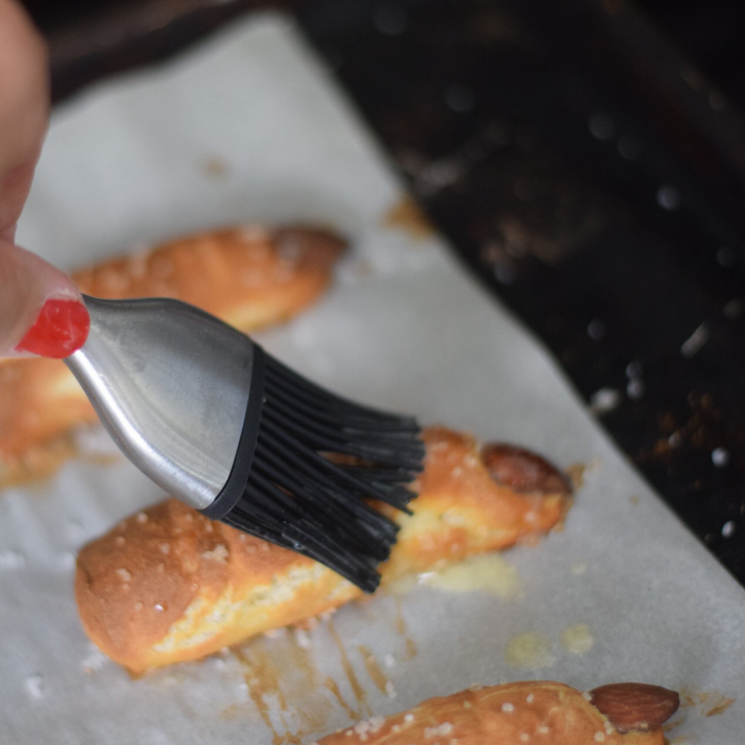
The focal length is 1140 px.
approx. length of the golden brown pastry at x=276, y=588: 4.2 inches
the pastry brush at x=246, y=434 measured width: 1.3 inches
